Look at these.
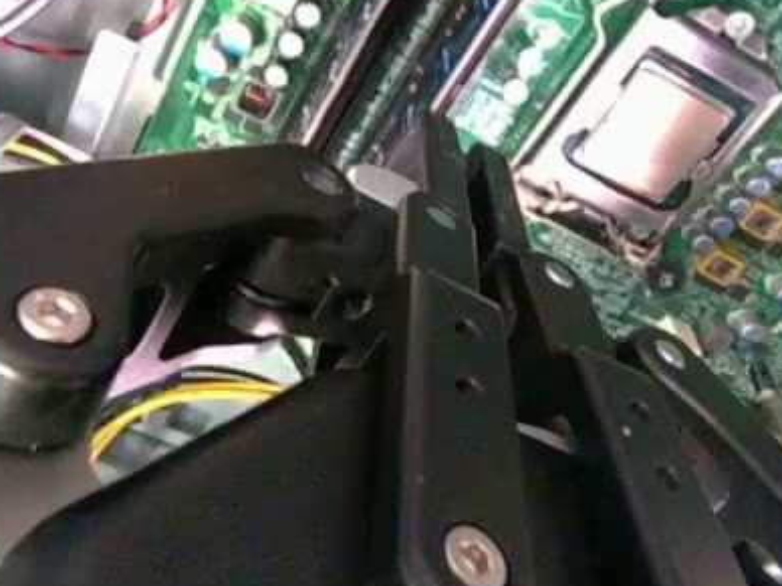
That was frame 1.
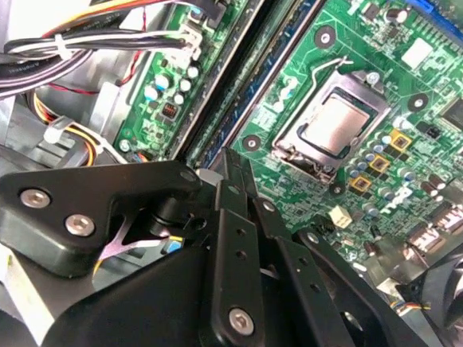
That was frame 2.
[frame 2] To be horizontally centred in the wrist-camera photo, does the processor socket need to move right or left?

left

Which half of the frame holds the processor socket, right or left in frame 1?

right

